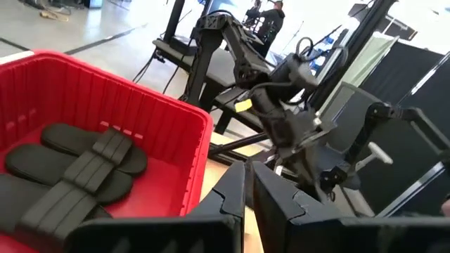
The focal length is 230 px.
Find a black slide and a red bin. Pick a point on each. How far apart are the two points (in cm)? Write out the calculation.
Black slide: at (65, 138), depth ≈ 56.0 cm
Red bin: at (57, 90), depth ≈ 56.5 cm
Offset in the image plane ≈ 12.2 cm
Depth offset = 56.5 − 56.0 = 0.5 cm
Distance = √(offset in the image plane² + depth offset²) = √(12.2² + 0.5²) = 12.2 cm
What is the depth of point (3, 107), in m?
0.455
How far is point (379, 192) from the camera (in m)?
2.508
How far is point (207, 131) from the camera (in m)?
0.541
